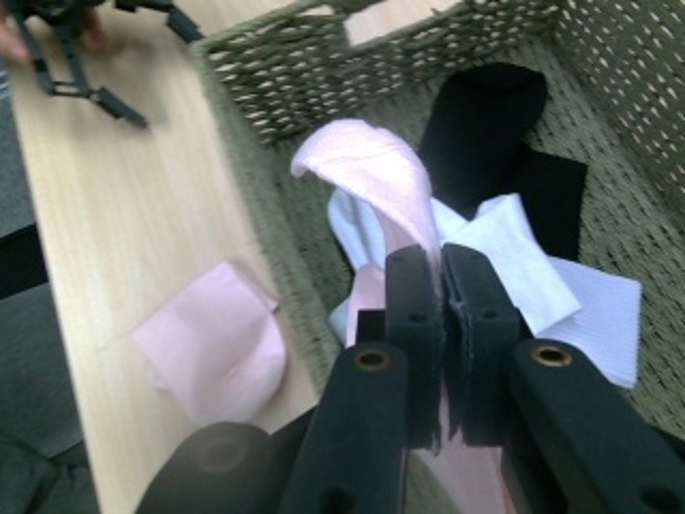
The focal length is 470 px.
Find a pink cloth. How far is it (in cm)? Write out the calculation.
Location: (210, 343)
Opposite edges: (171, 299), (269, 397)
Size in pixels = √((269 - 171)² + (397 - 299)²) = 139 px
Physical size ≈ 9.5 cm
Depth = focal length · physical size / size in pixels = 470 · 9.5 / 139 = 32.1 cm
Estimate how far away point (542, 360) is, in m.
0.07
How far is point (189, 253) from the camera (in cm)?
34.6
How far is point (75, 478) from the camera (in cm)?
42.7
